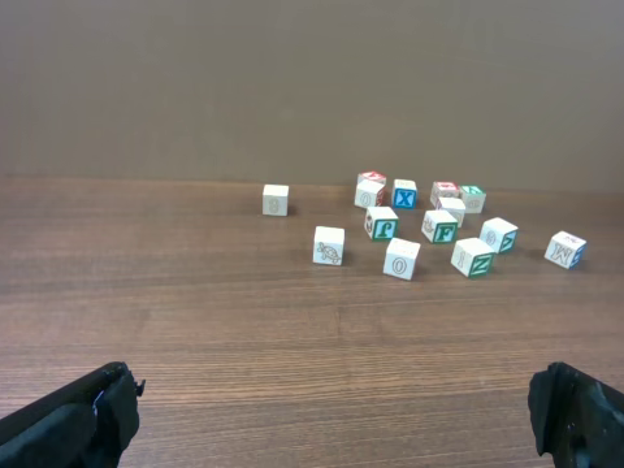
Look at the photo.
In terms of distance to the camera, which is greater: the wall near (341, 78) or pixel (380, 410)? wall near (341, 78)
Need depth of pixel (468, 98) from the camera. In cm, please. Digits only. 59
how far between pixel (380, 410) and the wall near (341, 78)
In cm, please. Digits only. 43
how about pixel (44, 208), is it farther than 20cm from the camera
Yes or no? yes
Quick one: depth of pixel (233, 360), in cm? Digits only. 33
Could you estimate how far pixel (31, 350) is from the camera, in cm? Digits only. 33
